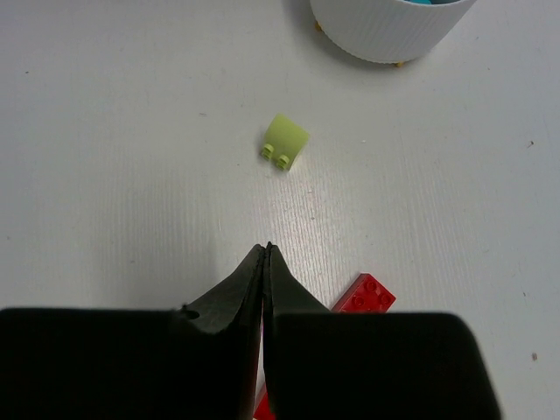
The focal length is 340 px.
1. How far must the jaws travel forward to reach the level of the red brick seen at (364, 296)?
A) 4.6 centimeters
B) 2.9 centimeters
A
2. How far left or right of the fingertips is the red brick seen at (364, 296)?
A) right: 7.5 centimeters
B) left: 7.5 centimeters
A
